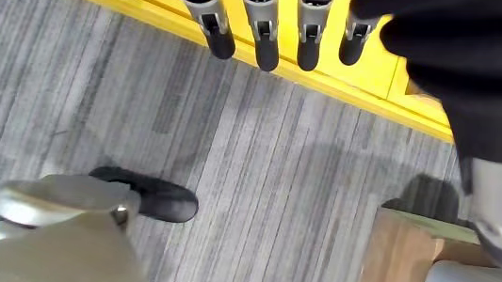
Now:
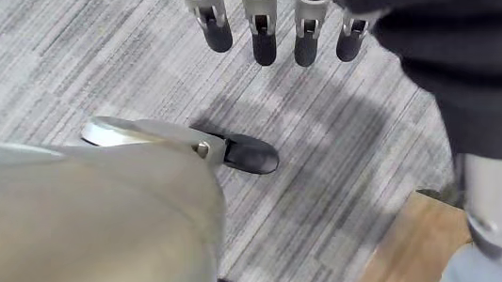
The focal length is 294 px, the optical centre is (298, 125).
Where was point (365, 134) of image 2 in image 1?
[324, 177]
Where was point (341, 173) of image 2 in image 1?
[313, 220]
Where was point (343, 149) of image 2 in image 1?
[308, 199]
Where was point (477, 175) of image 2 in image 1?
on the gripper
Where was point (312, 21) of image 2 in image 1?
on the gripper
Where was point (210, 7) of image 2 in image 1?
on the gripper
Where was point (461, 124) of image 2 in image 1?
on the gripper
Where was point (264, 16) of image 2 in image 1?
on the gripper
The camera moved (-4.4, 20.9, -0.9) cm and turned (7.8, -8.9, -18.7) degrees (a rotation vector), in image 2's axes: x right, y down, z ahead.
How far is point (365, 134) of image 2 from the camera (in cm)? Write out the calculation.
Same point in image 1: (324, 177)
Lens distortion: small
With the camera's turn undone = (324, 177) rotated by (-7.8, 8.9, 18.7) degrees = (346, 234)
Disparity in y = 234 − 134 = 100 px
Pixels from centre = 234 − 125 = 109 px
Depth = (focal length × move down − pixels from centre × move ahead) / disparity = (294 × 20.9 − 109 × (-0.9)) / 100 = (6144.6 − (-98.1)) / 100 = 6242.7 / 100 = 62.4 cm
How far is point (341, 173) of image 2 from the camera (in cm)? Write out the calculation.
Same point in image 1: (313, 220)
Lens distortion: small
With the camera's turn undone = (313, 220) rotated by (-7.8, 8.9, 18.7) degrees = (320, 275)
Disparity in y = 275 − 173 = 102 px
Pixels from centre = 275 − 125 = 150 px
Depth = (focal length × move down − pixels from centre × move ahead) / disparity = (294 × 20.9 − 150 × (-0.9)) / 102 = (6144.6 − (-135)) / 102 = 6279.6 / 102 = 61.6 cm
